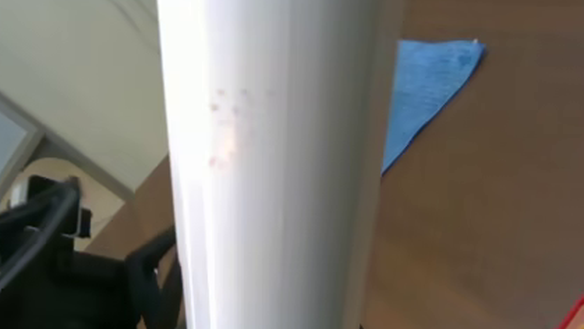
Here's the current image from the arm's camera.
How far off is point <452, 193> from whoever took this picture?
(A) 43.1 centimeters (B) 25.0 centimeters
(A) 43.1 centimeters
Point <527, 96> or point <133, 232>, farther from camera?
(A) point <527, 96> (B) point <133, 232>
(B) point <133, 232>
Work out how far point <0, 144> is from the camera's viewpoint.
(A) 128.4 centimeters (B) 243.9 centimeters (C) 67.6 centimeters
(A) 128.4 centimeters
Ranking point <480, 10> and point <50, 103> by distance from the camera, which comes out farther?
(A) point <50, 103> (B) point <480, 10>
(A) point <50, 103>
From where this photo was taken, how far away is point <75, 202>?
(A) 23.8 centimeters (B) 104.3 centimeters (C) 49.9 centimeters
(A) 23.8 centimeters
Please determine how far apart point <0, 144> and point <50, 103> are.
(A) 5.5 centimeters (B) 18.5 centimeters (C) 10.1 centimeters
(B) 18.5 centimeters
